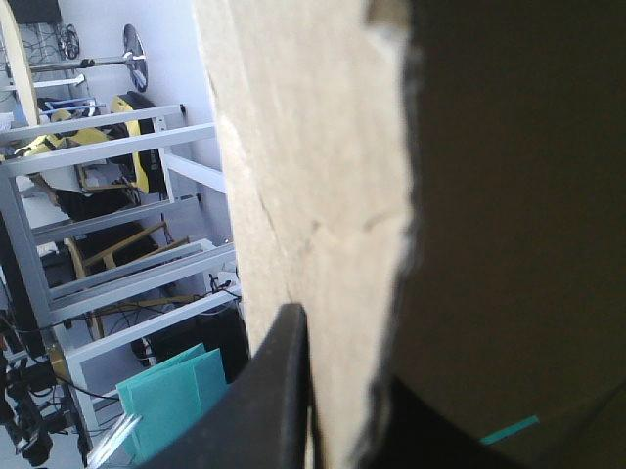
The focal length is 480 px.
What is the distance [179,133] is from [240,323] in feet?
3.92

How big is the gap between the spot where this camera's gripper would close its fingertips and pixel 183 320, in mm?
2766

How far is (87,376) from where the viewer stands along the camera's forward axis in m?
2.54

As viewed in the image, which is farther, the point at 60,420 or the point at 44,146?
the point at 44,146

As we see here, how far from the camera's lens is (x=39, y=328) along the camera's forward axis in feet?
6.97

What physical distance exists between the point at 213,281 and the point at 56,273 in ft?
6.02

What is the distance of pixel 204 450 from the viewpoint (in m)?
0.06

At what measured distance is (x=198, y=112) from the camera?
3353 millimetres

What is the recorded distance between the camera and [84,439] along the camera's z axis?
8.065 ft

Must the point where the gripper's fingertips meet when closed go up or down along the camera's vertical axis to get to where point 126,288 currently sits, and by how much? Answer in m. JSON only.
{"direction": "down", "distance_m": 0.355}

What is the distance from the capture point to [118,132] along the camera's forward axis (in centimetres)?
393.2

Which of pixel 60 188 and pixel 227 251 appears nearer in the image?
pixel 227 251

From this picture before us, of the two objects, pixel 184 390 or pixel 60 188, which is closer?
pixel 184 390

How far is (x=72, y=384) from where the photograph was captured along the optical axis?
2.25m

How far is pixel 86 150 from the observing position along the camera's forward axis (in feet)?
6.57

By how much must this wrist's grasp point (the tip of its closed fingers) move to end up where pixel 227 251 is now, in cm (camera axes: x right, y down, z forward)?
(-48.9, 21.5, 276.8)

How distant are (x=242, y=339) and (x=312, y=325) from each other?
2883 millimetres

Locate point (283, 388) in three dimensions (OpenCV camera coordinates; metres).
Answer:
(-0.004, 0.029, 0.079)

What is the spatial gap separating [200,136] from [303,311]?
2397 millimetres

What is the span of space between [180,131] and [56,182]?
3182mm

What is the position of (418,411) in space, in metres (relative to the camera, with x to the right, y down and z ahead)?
(0.016, 0.030, 0.071)

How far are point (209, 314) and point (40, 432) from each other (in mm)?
969

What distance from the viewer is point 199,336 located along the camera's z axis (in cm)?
274.1

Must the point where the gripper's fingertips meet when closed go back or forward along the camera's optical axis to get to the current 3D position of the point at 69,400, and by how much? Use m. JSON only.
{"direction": "forward", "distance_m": 2.290}

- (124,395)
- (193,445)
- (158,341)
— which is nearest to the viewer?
(193,445)

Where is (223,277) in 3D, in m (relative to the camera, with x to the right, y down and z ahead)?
(-0.560, 0.444, 3.169)

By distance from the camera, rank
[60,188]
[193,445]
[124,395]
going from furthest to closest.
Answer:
[60,188]
[124,395]
[193,445]
